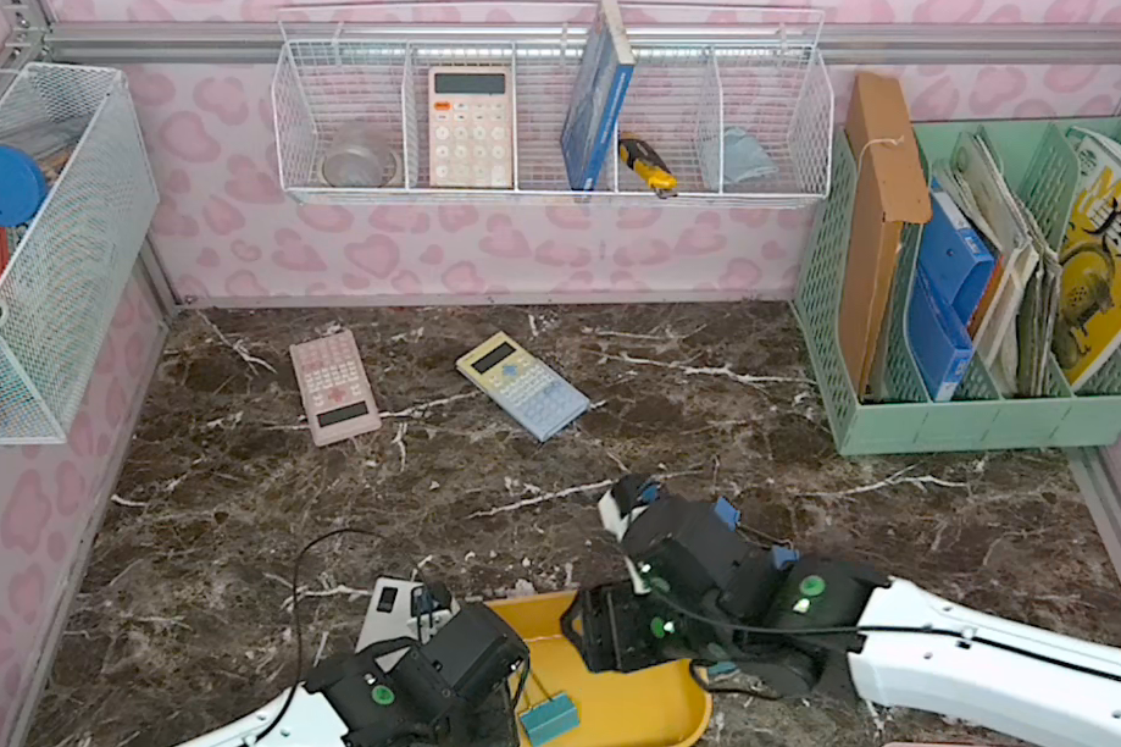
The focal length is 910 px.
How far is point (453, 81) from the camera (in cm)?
95.5
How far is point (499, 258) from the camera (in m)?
1.228
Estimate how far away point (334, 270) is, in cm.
123.6
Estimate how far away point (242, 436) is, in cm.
109.6
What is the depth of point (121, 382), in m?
1.178
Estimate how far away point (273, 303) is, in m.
1.254
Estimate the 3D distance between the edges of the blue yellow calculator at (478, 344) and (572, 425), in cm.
16.6
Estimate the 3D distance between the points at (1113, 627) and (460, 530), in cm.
68.3
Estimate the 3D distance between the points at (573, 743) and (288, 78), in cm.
74.0
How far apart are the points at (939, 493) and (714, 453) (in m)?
0.257
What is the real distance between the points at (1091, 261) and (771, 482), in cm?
44.2
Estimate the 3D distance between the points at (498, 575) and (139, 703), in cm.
37.0
